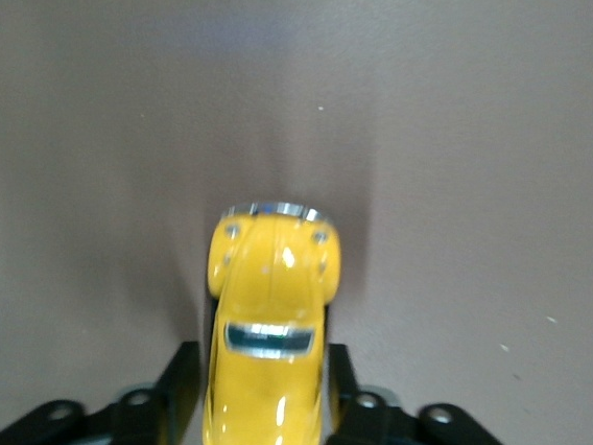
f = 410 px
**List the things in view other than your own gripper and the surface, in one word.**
Car

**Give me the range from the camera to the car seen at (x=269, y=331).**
The car seen at (x=269, y=331) has a depth from the camera of 13.7 cm.

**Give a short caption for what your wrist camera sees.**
Yellow toy car between black gripper jaws

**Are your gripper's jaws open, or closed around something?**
Closed around something

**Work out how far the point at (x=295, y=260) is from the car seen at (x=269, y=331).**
The distance of the point at (x=295, y=260) from the car seen at (x=269, y=331) is about 2.6 cm.

